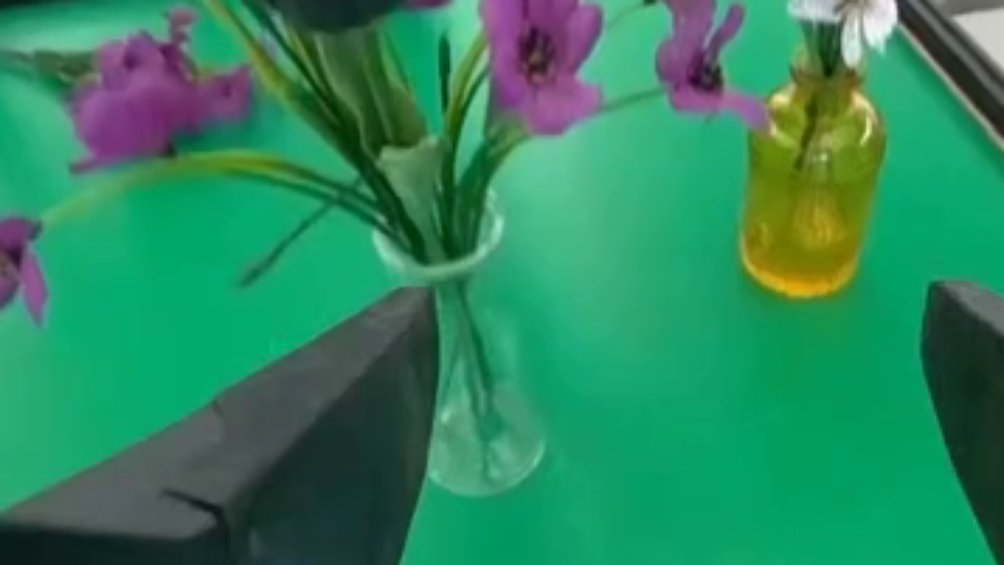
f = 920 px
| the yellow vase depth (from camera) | 16.7 inches. |
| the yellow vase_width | 2.4 inches. |
